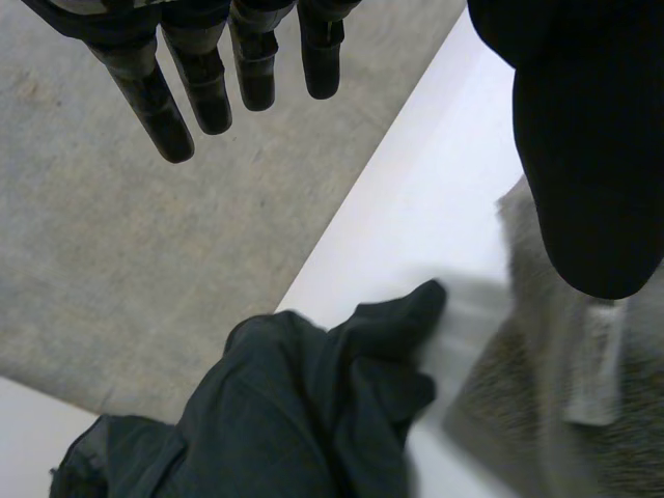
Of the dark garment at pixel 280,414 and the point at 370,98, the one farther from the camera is the point at 370,98.
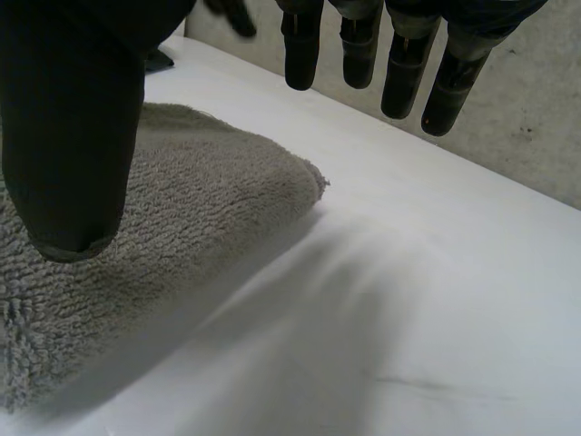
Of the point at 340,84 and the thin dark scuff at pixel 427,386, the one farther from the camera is the point at 340,84.
